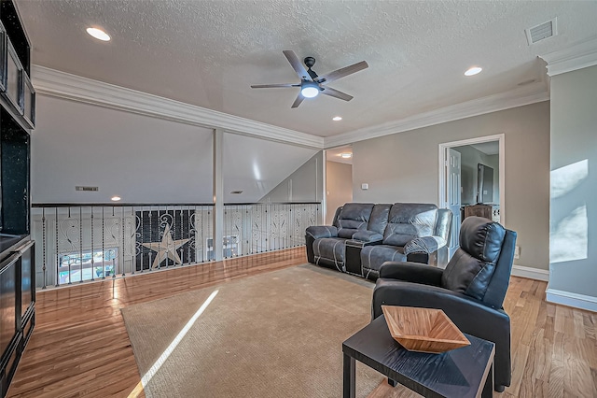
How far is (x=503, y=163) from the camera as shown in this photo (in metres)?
3.89

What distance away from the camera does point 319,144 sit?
6512 millimetres

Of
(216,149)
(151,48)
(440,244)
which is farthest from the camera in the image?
(216,149)

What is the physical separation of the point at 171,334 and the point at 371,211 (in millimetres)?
3359

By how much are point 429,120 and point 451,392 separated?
467 centimetres

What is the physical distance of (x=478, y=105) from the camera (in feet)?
13.3

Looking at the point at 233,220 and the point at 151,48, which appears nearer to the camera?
the point at 151,48

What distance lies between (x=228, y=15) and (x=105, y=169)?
4.00 metres

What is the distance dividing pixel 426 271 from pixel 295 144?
4511mm

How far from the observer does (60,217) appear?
17.5ft

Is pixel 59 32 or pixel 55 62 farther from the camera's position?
pixel 55 62

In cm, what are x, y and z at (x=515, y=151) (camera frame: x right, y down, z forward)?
(314, -68, 378)

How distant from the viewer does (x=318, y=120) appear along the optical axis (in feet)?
16.4

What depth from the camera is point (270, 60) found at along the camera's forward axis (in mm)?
2781

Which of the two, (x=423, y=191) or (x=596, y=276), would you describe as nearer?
(x=596, y=276)

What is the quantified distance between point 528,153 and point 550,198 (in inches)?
45.9

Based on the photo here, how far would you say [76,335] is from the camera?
2.13 meters

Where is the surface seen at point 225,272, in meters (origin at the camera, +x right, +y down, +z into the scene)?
(-1.10, 1.10, 3.92)

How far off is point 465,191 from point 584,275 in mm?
4061

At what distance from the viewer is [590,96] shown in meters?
2.63

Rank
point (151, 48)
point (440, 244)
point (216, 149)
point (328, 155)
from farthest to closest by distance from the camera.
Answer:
point (328, 155) → point (216, 149) → point (440, 244) → point (151, 48)

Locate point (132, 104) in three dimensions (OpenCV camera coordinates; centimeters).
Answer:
(-235, -134, 370)

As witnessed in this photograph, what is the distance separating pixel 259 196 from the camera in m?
7.57
